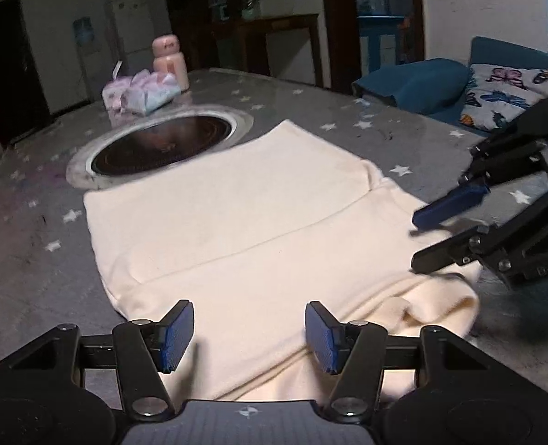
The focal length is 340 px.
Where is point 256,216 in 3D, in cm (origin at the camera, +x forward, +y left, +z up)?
(29.8, 1.5, 0.5)

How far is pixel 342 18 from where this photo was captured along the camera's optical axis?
224.1cm

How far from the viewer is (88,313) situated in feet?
0.742

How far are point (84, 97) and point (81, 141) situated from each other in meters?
4.324

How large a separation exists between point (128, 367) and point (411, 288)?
172 millimetres

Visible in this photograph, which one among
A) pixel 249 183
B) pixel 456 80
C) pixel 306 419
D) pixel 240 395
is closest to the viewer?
pixel 306 419

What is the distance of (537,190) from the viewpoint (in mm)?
294

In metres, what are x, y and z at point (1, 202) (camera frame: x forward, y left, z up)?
(0.431, 0.448, 0.035)

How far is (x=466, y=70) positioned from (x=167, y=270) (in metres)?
1.730

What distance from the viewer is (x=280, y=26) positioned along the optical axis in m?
2.169

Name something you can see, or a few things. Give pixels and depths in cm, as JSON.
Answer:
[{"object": "pink bottle", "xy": [169, 60], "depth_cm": 74.4}, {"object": "cream garment", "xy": [247, 223], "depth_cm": 29.0}, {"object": "tissue pack", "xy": [137, 95], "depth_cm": 64.8}, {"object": "grey star-patterned table", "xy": [17, 233], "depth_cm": 33.8}, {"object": "round black inset cooktop", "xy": [165, 141], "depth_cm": 52.0}]

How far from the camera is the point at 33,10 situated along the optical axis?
2.994 meters

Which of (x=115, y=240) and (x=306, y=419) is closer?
(x=306, y=419)

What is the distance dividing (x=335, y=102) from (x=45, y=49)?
15.389 feet

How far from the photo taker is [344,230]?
252 mm

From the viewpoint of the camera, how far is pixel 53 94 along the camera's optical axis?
3684 millimetres

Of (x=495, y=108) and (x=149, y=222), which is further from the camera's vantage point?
(x=495, y=108)

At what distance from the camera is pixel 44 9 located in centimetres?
309.0
